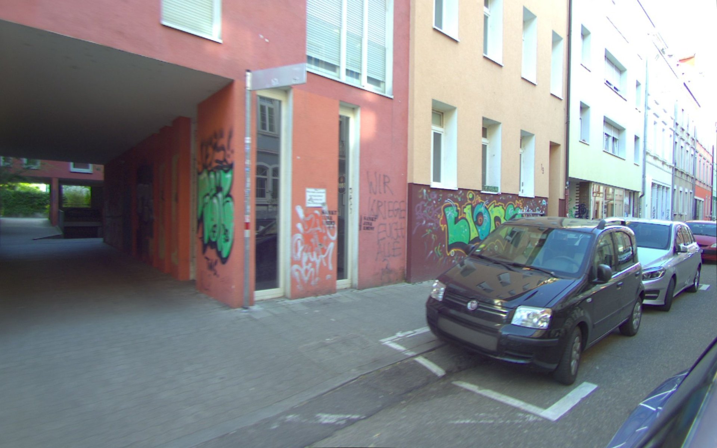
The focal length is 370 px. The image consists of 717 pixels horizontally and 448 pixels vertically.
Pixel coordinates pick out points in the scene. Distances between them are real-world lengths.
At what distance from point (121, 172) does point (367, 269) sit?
9289 mm

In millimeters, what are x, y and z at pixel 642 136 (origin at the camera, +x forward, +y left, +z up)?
(19463, -15180, 4202)

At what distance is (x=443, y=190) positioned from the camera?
812 cm

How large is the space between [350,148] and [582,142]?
10.9 metres

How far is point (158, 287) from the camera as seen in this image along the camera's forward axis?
6404 millimetres

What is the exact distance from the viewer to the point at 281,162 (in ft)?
19.1

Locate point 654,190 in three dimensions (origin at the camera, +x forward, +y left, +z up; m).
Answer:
(22.04, -17.86, 1.66)

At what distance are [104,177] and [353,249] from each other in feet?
40.8

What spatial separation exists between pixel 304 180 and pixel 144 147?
5828mm

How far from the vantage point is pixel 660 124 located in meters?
22.9

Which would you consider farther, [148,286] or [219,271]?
[148,286]

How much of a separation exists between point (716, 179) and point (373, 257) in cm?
5344

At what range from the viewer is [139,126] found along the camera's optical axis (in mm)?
8117

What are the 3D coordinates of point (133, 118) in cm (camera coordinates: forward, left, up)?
(748, 443, 196)

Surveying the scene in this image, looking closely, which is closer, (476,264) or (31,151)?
(476,264)

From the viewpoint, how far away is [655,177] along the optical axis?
73.2 feet

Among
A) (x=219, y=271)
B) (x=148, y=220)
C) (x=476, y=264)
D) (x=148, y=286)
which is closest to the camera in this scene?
(x=476, y=264)

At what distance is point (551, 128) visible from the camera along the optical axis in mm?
11767

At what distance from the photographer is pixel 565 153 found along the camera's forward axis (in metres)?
12.5

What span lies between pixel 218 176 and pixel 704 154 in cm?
4629

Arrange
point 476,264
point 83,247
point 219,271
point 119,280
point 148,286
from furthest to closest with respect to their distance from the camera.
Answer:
point 83,247 > point 119,280 > point 148,286 > point 219,271 > point 476,264

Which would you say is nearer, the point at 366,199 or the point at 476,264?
the point at 476,264

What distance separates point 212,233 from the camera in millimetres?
5813
